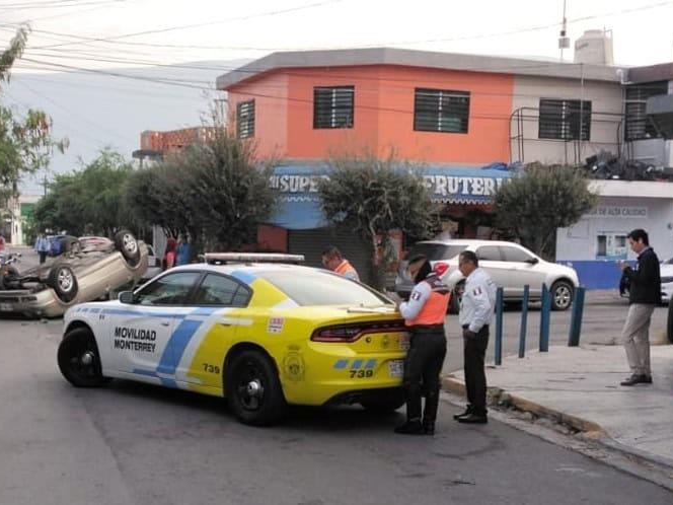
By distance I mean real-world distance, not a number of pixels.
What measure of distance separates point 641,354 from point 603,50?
79.6ft

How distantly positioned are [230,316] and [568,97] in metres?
23.8

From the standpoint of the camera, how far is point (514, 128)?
29214 millimetres

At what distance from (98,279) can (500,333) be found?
34.9ft

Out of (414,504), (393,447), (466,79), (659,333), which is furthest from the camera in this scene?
(466,79)

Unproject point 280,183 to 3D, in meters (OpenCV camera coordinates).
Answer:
(-1.61, -1.98, 25.56)

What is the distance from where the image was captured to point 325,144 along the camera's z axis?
27.9 metres

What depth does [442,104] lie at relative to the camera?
93.0 ft

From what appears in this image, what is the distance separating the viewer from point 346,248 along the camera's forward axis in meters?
27.7

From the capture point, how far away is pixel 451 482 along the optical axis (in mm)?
6512

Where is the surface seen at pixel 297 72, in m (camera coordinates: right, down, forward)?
(-1.23, -5.67, 28.18)

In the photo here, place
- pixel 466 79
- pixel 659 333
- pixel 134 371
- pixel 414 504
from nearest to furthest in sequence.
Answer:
pixel 414 504 → pixel 134 371 → pixel 659 333 → pixel 466 79

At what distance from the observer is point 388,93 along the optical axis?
90.5ft

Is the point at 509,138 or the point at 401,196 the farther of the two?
the point at 509,138

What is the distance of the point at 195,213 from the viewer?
80.0ft

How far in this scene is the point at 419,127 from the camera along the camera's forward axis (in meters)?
28.1

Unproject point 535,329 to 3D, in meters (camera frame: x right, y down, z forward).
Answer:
(3.93, 1.51, 17.67)

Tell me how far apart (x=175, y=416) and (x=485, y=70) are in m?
22.2

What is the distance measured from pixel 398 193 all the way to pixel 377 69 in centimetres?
632

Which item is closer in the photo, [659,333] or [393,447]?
[393,447]

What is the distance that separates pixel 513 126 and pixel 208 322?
22.3 m

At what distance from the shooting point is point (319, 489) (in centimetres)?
619

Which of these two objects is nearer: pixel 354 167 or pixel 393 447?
pixel 393 447
